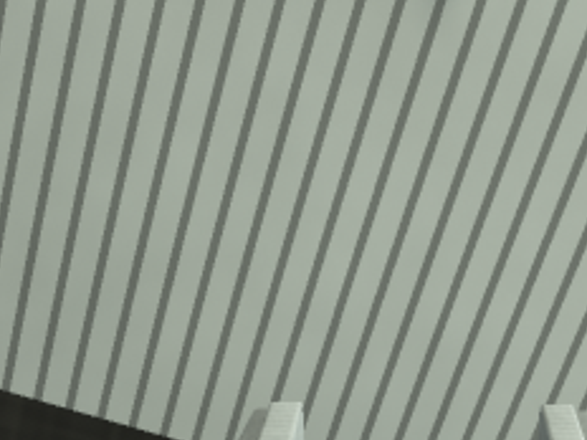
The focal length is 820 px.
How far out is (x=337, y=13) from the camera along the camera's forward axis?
224 millimetres

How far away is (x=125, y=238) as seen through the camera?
0.836 ft

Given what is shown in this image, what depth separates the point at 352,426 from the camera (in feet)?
0.869

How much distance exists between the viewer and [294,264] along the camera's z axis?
0.250 meters
